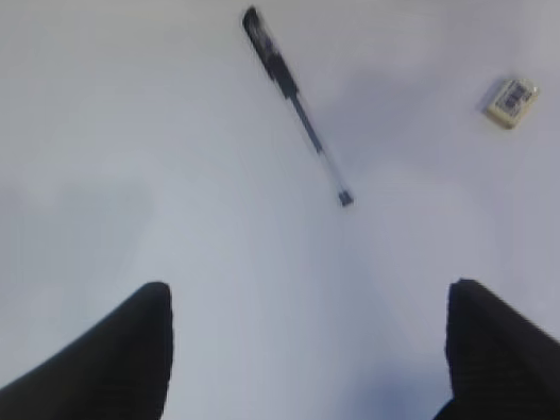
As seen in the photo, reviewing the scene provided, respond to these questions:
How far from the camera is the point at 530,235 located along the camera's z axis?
1.116 ft

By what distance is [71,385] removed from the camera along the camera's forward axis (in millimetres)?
80

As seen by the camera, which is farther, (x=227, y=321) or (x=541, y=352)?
(x=227, y=321)

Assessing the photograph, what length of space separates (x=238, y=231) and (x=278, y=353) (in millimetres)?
80

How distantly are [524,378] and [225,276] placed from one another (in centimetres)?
26.4

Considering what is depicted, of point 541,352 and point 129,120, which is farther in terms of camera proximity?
point 129,120

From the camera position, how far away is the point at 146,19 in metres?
0.353

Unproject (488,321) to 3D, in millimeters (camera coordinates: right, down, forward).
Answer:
(38, 20, 97)

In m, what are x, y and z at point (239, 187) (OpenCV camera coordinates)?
(-0.026, -0.015, 0.342)

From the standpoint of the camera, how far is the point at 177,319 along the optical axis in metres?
0.334

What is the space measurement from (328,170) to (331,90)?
0.180 ft

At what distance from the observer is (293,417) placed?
0.330 metres

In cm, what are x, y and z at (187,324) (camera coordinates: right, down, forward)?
(-5.7, 7.1, 33.4)

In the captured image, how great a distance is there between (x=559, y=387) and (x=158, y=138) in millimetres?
303

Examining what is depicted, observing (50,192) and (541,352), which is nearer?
(541,352)

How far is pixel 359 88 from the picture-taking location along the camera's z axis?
0.349 metres

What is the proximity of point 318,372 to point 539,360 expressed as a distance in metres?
0.260

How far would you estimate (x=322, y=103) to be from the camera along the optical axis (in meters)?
0.348

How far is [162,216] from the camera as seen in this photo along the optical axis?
1.115 feet

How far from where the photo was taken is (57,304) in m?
0.334

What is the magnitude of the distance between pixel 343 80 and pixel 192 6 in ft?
0.377
